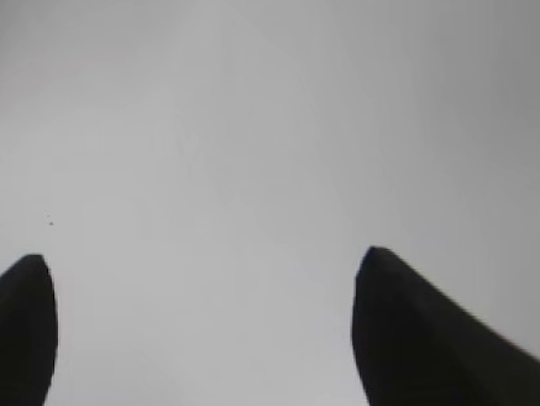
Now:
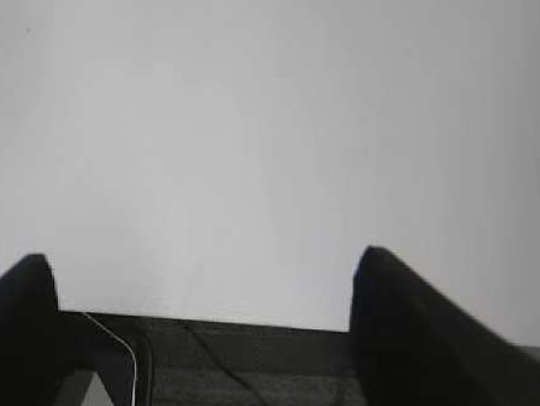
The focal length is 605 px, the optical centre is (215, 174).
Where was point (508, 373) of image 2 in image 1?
on the gripper
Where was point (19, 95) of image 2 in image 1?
hidden
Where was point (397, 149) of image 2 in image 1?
hidden
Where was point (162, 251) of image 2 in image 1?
out of view
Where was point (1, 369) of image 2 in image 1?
on the gripper
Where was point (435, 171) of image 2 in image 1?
hidden
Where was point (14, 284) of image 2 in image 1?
on the gripper
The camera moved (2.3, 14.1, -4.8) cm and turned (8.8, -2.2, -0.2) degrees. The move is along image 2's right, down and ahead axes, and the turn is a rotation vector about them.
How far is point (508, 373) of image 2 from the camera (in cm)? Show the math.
In image 1: it moves with the camera, so can't triangulate
Depth by eye ≈ 7.7 cm
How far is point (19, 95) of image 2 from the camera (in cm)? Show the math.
In image 1: hidden, so can't triangulate
Depth by eye ≈ 32.3 cm
